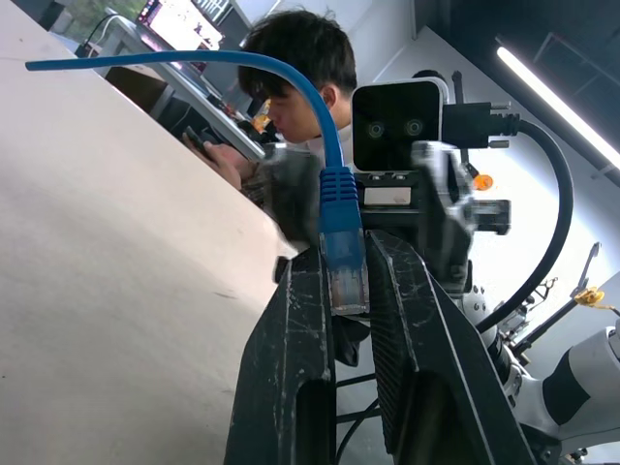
- In this picture, how far from the camera is the spot at (77,391)? Roughly is fine.
- about 16 centimeters
- Which is the more distant of the spot at (16,339) and the spot at (139,374)?
- the spot at (139,374)
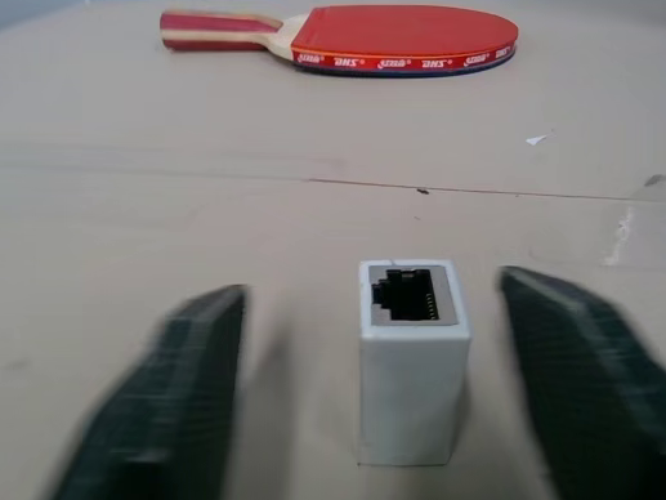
- In this picture, how far from the camera is the white coupler near (415,357)? Roughly is fine.
- about 8 centimeters
- Which is the more distant of the spot at (365,111) and the spot at (222,254)?
- the spot at (365,111)
